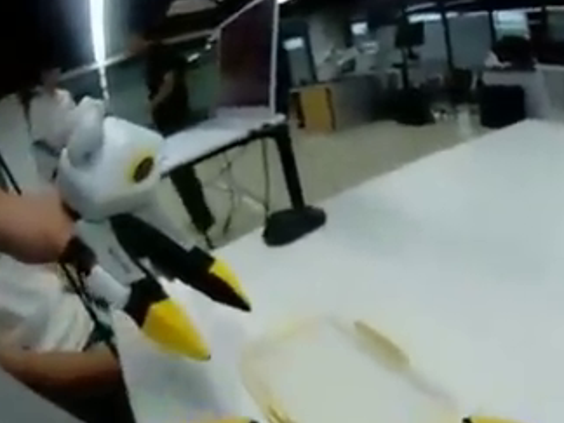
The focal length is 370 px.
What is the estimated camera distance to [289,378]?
0.941 feet

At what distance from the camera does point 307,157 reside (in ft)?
13.441

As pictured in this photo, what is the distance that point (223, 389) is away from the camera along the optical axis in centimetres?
29.5

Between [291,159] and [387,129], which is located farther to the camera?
[387,129]

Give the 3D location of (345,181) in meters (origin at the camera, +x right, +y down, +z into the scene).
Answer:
(0.521, -0.248, 3.024)

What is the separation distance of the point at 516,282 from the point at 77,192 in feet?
1.310

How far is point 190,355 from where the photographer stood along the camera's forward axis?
0.229 metres

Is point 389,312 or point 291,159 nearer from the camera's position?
point 389,312

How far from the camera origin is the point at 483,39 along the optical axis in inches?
147.05

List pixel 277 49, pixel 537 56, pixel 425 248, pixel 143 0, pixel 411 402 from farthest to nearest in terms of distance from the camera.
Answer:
pixel 143 0, pixel 537 56, pixel 277 49, pixel 425 248, pixel 411 402

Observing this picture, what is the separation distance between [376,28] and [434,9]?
860 millimetres

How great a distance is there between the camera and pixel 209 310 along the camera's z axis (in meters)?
0.416

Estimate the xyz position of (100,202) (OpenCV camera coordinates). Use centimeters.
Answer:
(-13.3, -0.9, 24.4)

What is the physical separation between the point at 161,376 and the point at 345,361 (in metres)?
0.183

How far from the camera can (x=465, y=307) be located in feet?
1.002

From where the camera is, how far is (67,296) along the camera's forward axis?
0.663 metres

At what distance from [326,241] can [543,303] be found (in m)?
0.297

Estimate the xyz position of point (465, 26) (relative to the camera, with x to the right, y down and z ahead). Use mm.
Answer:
(2172, -2418, 3827)

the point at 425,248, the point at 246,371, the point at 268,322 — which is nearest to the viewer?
the point at 246,371

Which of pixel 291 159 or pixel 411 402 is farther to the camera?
pixel 291 159

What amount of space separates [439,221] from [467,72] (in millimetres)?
4519

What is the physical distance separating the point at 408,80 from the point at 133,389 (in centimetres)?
504.3

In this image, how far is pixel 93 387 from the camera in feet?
1.542
